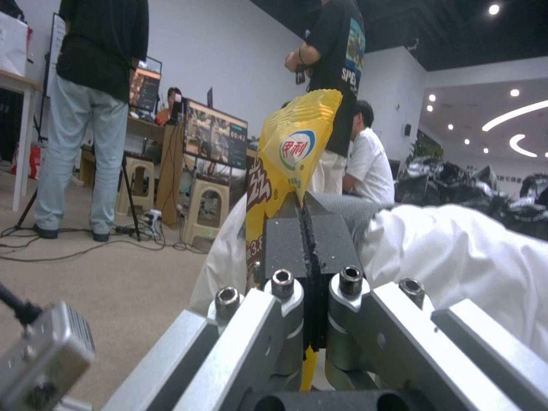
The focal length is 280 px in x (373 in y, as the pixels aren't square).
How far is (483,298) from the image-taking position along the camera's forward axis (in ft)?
1.26

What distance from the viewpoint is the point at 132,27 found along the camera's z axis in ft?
6.01

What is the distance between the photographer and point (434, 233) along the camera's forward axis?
45.4 centimetres

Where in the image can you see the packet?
[291, 154]

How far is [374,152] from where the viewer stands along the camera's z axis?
199.2cm

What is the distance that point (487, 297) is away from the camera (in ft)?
1.25
